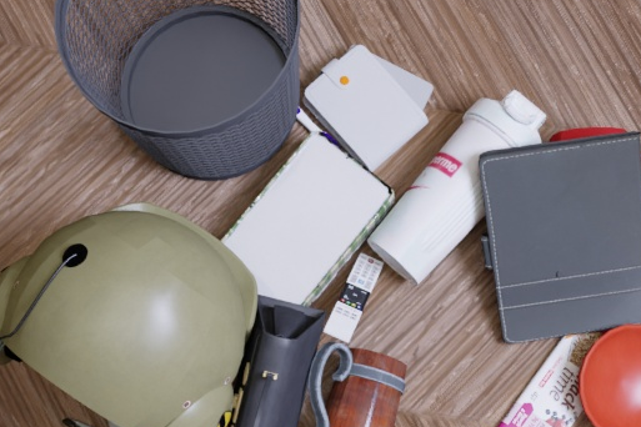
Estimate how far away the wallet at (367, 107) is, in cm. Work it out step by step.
Edge pixels: (329, 61), (414, 137)
Actual span parallel to the image plane ≈ 12.2 cm
Span in pixels = √((414 - 329)² + (137 - 61)²) = 114 px
Focal length ≈ 1150 px
Distance = focal length × actual span / span in pixels = 1150 × 12.2 / 114 = 123.1 cm
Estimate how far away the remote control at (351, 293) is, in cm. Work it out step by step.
Edge pixels: (371, 256), (335, 339)
Actual span parallel to the image plane ≈ 9.4 cm
Span in pixels = √((371 - 335)² + (339 - 256)²) = 90 px
Distance = focal length × actual span / span in pixels = 1150 × 9.4 / 90 = 120.1 cm
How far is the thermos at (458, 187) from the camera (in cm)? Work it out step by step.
Edge pixels: (526, 98), (393, 269)
Actual span parallel to the image plane ≈ 22.7 cm
Span in pixels = √((526 - 393)² + (269 - 98)²) = 217 px
Distance = focal length × actual span / span in pixels = 1150 × 22.7 / 217 = 120.3 cm
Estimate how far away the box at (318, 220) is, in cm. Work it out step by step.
Edge pixels: (360, 164), (257, 291)
Actual span parallel to the image plane ≈ 17.0 cm
Span in pixels = √((360 - 257)² + (291 - 164)²) = 164 px
Distance = focal length × actual span / span in pixels = 1150 × 17.0 / 164 = 119.2 cm
